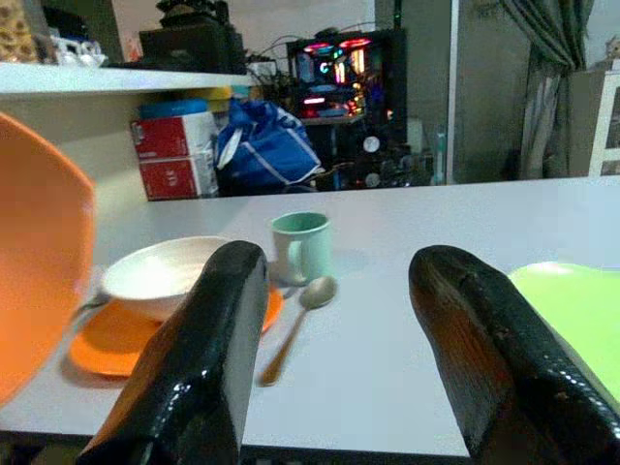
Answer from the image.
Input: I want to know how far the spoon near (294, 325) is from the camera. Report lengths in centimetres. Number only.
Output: 43.7
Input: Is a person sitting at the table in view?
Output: No, nobody can be seen at the table.
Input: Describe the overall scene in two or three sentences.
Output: A pair of dark gripper fingers reaches over a white table set with dishes and a spoon. Behind the table are a bulky blue bag, red and white boxes and a dark computer-like case with colorful lights. A curtain hangs at the back on the right.
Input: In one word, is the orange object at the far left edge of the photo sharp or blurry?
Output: Blurry
